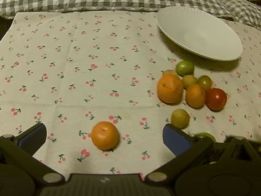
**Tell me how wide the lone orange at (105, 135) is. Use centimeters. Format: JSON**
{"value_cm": 3.9}

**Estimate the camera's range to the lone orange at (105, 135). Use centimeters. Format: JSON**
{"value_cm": 20.8}

